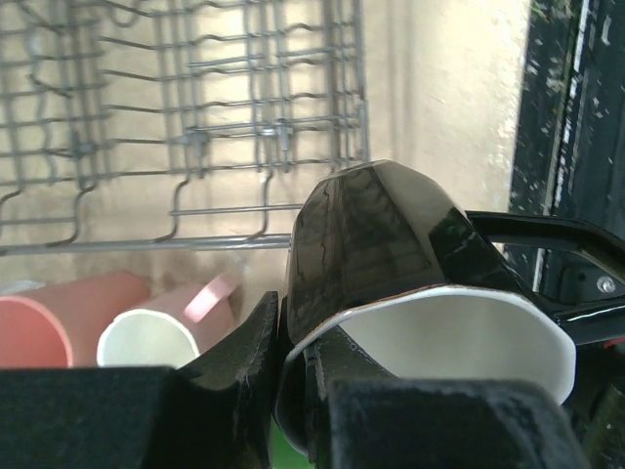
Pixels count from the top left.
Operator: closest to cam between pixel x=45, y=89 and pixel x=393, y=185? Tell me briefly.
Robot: Pixel x=393, y=185, by the look of it.
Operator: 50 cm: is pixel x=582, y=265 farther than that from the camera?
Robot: No
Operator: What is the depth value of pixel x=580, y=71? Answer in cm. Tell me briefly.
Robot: Looks like 31.5 cm.
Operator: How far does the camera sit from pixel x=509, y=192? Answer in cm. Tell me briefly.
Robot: The depth is 34.1 cm.
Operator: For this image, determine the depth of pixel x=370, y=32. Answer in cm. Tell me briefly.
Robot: 33.2 cm or so.
